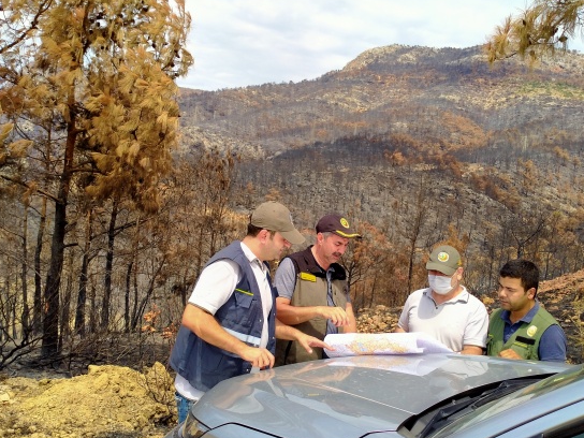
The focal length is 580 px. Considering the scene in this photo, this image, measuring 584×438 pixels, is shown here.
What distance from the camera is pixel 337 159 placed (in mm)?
74536

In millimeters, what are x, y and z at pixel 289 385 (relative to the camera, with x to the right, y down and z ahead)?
(-9, 588, 2027)

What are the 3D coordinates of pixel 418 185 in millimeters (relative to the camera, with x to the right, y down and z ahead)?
(14038, -3758, 63985)

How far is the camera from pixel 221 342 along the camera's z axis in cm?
259

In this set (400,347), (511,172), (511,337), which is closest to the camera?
(400,347)

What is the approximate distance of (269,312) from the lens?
2.96 metres

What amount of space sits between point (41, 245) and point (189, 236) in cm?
305

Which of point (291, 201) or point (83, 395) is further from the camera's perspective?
point (291, 201)

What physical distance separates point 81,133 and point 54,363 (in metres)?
3.43

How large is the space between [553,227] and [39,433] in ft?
136

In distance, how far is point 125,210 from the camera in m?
11.0

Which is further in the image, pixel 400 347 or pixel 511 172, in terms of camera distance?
pixel 511 172

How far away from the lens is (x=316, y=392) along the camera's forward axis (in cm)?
191

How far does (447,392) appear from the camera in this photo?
187 cm

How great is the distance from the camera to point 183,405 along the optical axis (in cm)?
287

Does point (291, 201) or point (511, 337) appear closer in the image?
point (511, 337)

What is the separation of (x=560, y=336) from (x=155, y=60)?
7.44 meters

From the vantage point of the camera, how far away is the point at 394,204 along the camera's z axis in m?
51.4

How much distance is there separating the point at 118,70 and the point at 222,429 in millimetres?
7827

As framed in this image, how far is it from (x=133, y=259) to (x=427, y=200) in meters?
43.8

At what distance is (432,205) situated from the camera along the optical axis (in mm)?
56400

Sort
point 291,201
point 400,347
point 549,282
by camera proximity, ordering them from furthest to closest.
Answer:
point 291,201
point 549,282
point 400,347

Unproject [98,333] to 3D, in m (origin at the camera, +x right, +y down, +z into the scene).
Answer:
(-2.62, 1.55, 7.85)
